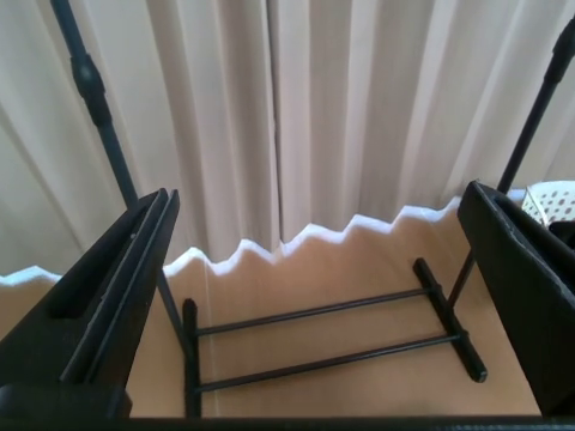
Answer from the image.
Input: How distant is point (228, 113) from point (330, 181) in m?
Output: Approx. 0.39 m.
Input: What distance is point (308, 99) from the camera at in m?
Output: Approx. 1.04 m.
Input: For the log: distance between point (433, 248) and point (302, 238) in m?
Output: Approx. 0.45 m.
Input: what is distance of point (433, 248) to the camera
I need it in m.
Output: Approx. 1.35 m.
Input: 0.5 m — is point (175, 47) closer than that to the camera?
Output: No.
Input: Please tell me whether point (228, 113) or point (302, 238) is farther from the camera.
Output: Point (302, 238).
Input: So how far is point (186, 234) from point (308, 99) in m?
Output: Approx. 0.58 m.
